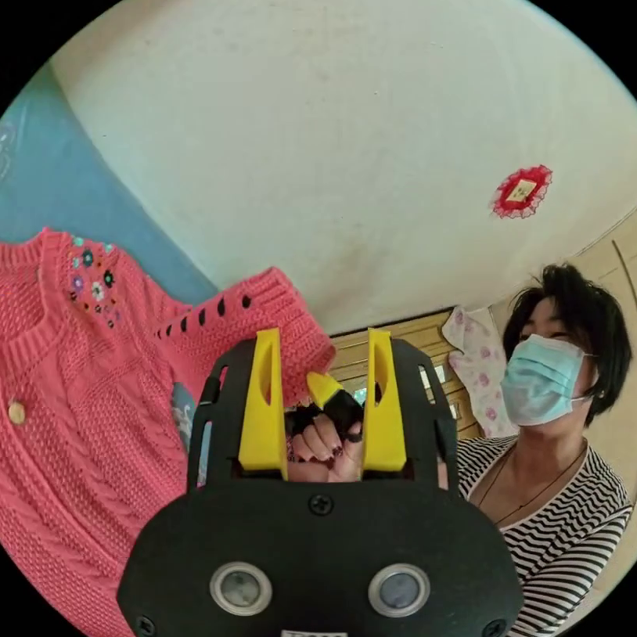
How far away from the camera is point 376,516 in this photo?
0.130 ft

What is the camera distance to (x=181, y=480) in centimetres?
27.0

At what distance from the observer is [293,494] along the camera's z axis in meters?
0.04

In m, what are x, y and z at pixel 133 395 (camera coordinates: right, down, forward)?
(-0.330, 0.128, 0.291)

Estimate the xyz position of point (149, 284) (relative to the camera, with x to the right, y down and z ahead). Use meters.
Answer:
(-0.368, -0.082, 0.396)

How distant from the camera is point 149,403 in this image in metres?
0.32

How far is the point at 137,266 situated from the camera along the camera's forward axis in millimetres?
353

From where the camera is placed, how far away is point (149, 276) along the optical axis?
403mm

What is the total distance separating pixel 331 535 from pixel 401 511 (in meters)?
0.02

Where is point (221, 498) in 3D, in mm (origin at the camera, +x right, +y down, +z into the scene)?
(-26, 47, 43)

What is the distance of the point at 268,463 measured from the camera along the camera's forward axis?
0.06m

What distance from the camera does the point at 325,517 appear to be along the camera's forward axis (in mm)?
40

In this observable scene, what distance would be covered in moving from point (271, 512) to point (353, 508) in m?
0.02

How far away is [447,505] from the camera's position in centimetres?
4.0
